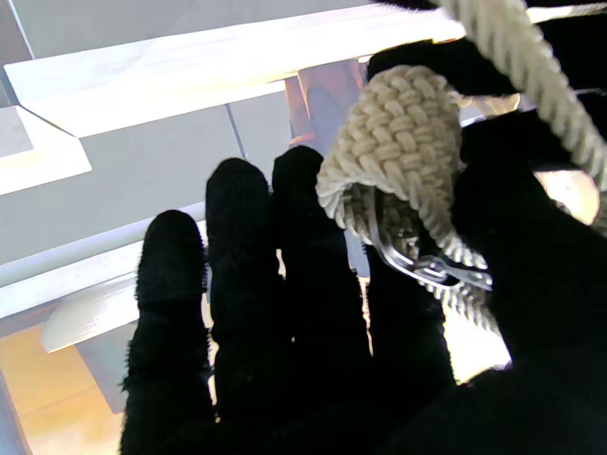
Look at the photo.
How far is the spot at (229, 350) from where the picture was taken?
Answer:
About 0.091 m from the camera.
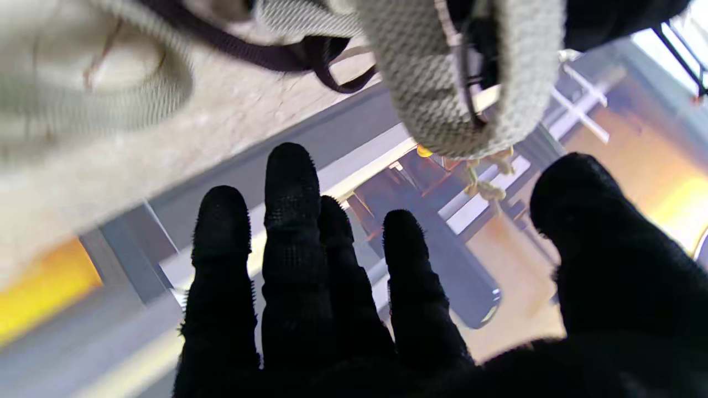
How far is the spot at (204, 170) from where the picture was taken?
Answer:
About 0.406 m from the camera.
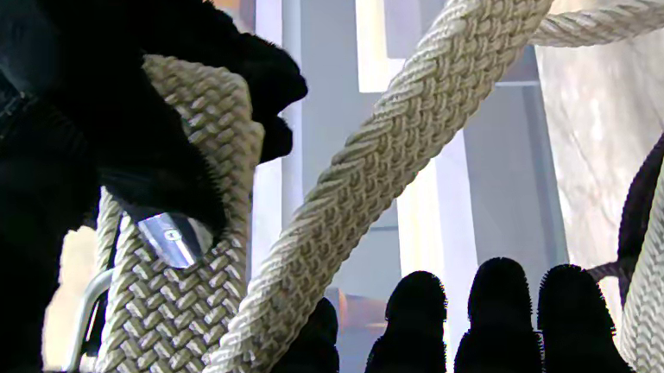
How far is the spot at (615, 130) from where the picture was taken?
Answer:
About 0.295 m from the camera.
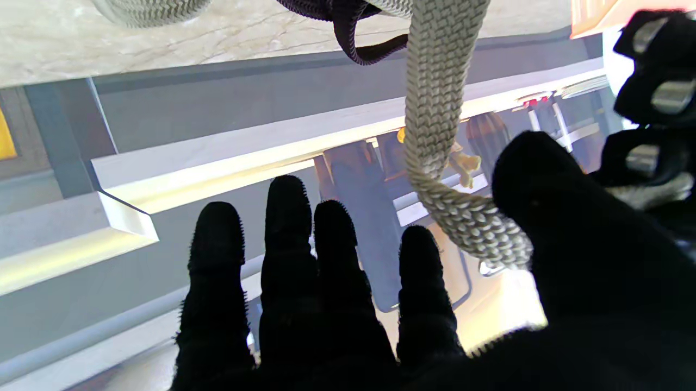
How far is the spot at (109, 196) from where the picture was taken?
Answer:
About 0.302 m from the camera.
